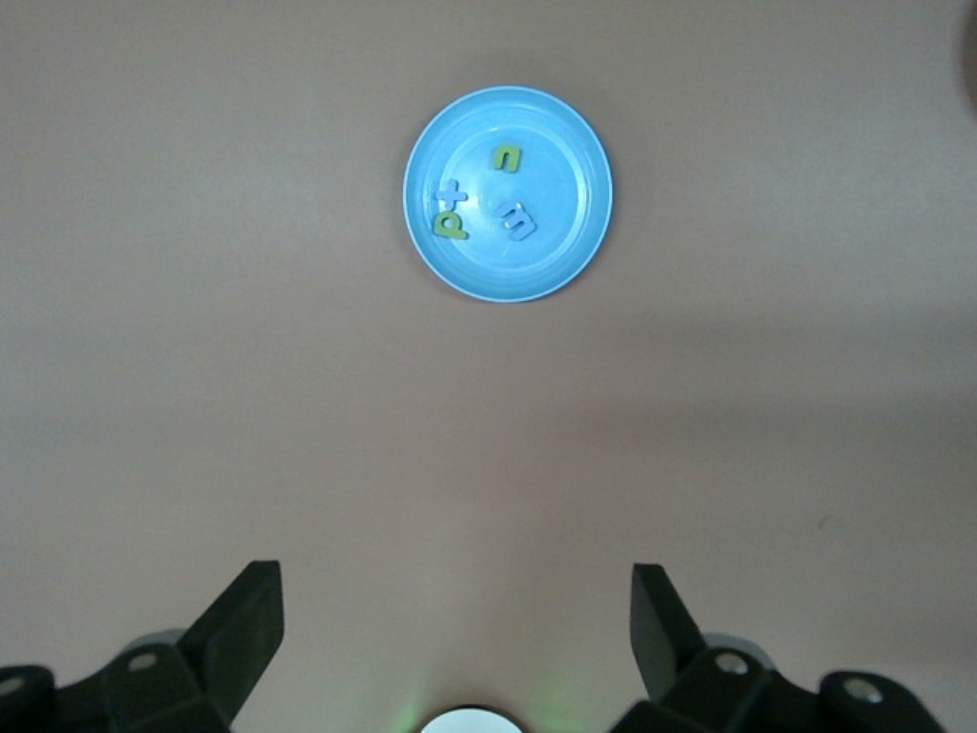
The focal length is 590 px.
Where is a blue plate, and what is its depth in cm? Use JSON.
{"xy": [559, 231], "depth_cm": 58.3}
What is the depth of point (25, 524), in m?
0.681
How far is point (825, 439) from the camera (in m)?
0.618
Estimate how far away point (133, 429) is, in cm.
65.2
